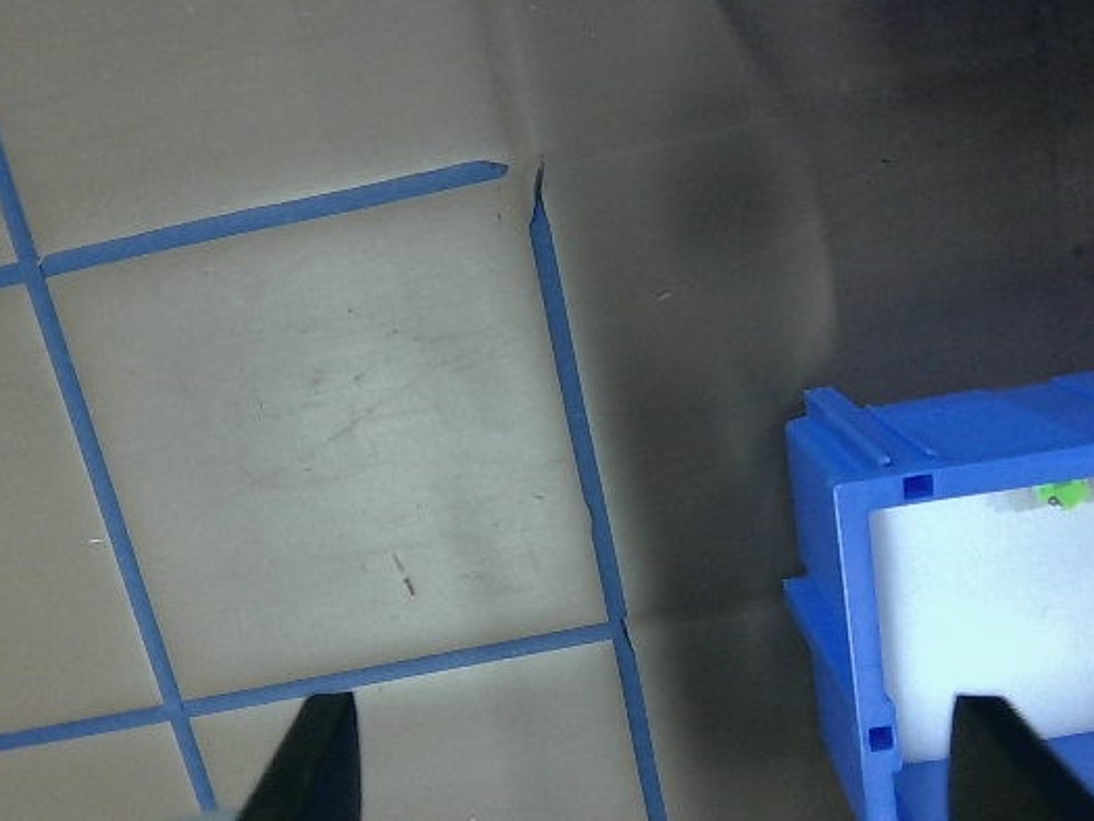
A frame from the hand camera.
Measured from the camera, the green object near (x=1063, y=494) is 415 millimeters away.
